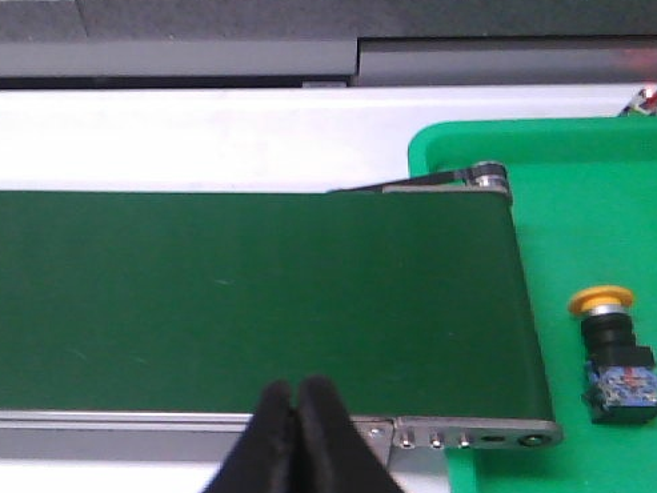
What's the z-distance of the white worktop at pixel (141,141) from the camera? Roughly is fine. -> 540 mm
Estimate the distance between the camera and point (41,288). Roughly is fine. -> 369 mm
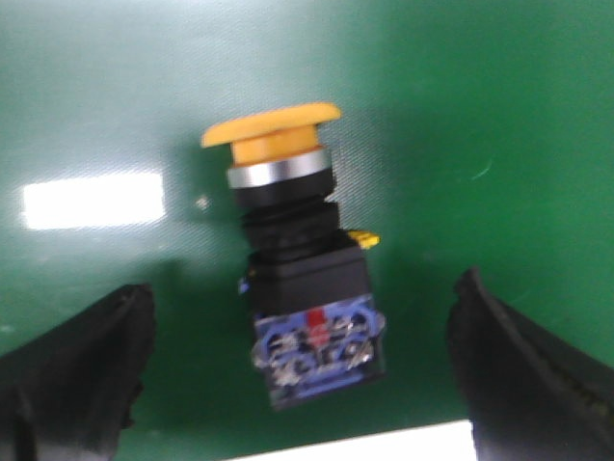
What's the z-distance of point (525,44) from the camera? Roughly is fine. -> 158 mm
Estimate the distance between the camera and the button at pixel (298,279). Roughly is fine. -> 118 mm
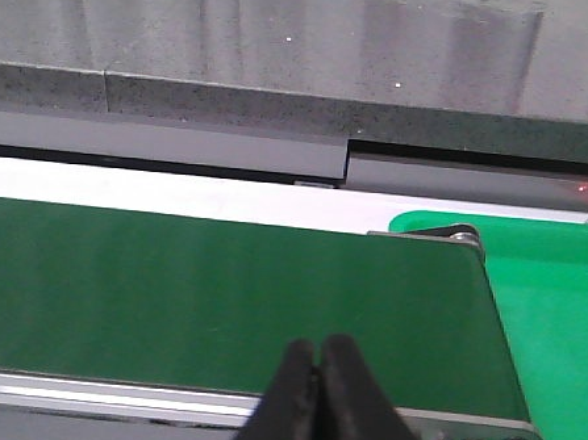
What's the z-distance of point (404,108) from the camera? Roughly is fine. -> 581 mm
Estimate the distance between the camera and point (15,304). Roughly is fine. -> 353 mm
